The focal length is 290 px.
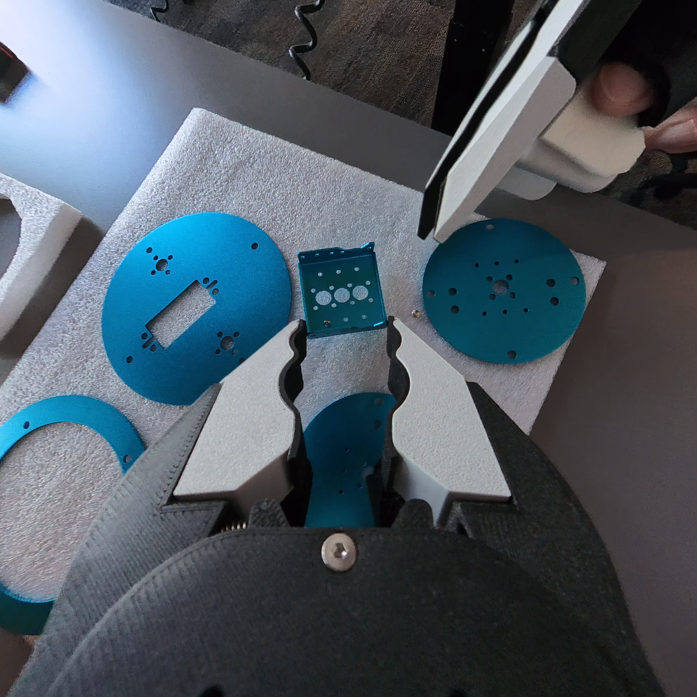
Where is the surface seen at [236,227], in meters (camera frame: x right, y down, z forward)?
(-0.069, -0.075, 0.182)

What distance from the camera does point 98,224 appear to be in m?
0.201

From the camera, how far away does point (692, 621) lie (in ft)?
0.398

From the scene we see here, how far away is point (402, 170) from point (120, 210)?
0.630 ft

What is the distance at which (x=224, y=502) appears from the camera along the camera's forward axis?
0.062 meters

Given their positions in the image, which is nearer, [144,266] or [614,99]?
[614,99]

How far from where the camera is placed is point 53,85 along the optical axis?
0.235 metres

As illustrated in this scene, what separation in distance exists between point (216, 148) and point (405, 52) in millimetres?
1314

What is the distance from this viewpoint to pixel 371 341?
6.24 inches

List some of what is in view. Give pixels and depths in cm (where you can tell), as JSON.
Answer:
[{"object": "blue ring", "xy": [75, 408]}, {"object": "small blue U-shaped bracket", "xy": [341, 292], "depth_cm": 15.5}, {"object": "tiny brass screw", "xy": [415, 313], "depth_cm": 15.7}, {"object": "white foam block", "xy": [29, 233], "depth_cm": 19.0}, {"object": "large blue disc", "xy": [196, 302], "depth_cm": 17.6}]

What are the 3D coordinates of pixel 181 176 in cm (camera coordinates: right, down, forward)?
(-11.2, -11.5, 19.6)

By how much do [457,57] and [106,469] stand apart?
69.5 centimetres

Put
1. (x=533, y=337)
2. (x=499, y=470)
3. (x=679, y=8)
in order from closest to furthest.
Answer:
(x=499, y=470) < (x=679, y=8) < (x=533, y=337)

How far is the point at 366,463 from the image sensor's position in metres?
0.145

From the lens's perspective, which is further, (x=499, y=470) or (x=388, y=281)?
(x=388, y=281)

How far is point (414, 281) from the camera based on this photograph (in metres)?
0.162

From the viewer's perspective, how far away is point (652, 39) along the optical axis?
0.093 m

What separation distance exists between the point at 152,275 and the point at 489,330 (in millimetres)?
200
